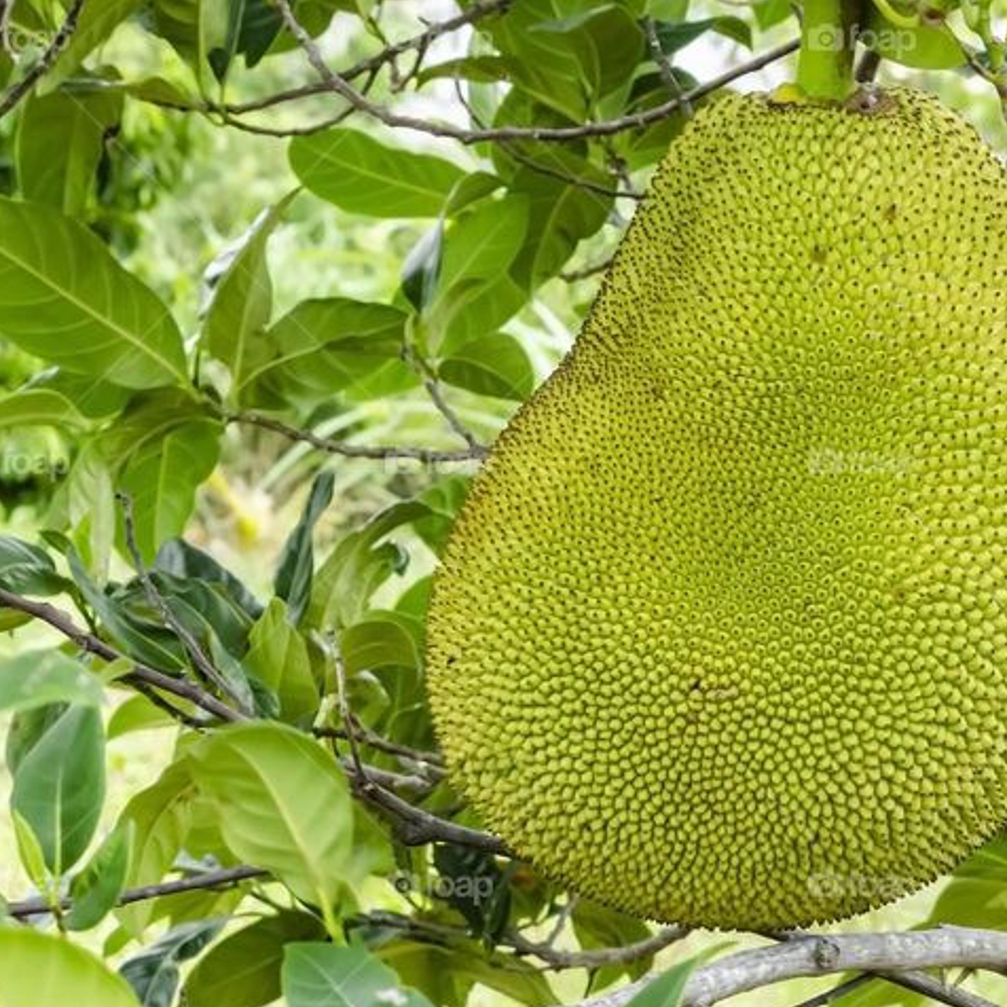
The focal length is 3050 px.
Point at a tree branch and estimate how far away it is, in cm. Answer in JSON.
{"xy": [807, 963], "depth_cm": 128.9}
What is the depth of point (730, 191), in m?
1.401
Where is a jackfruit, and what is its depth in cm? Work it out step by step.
Pixel: (790, 529)
Edges: (650, 917), (942, 111)
Apparent span = sqrt((942 - 650)**2 + (917 - 111)**2) = 857 px
Actual span ~ 38.4 cm
Distance = focal length * actual span / apparent span = 3050 * 38.4 / 857 = 136.7 cm
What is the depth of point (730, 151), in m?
1.411
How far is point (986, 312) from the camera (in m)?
1.348
